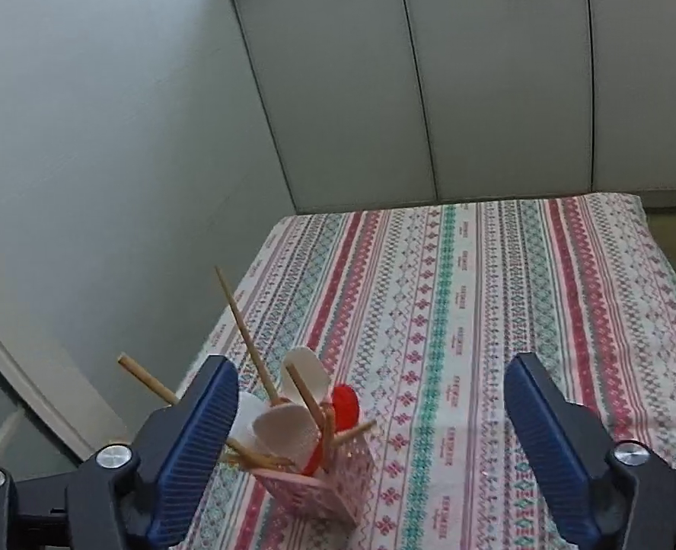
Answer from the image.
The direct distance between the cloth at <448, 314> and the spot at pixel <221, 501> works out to 0.334 m.
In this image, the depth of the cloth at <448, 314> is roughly 0.553 m.
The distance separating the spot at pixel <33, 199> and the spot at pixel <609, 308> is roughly 0.749 m.
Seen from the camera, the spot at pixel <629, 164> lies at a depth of 0.981 m.
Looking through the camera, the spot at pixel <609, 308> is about 0.485 m away.
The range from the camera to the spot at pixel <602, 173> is 1.019 m.
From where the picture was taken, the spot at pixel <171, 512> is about 0.074 m away.
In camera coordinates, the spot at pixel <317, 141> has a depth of 1.173 m.
